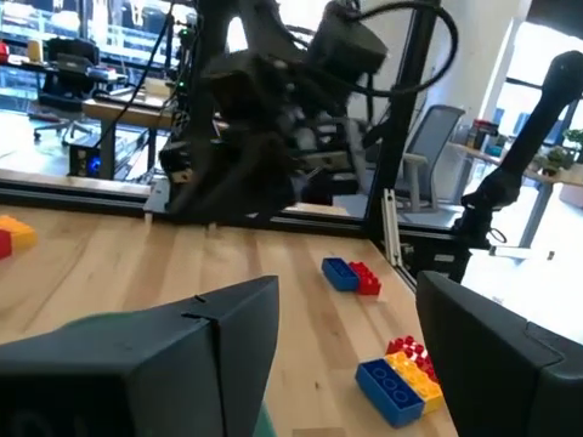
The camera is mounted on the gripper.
lens-to-point (527, 284) distance	2.76 m
direct distance point (94, 58)–point (527, 284)	3.87 m
deeper object, point (94, 58) vs point (522, 355)	Point (94, 58)
point (159, 245) z-depth	0.61 m
depth of point (566, 157)	2.99 m
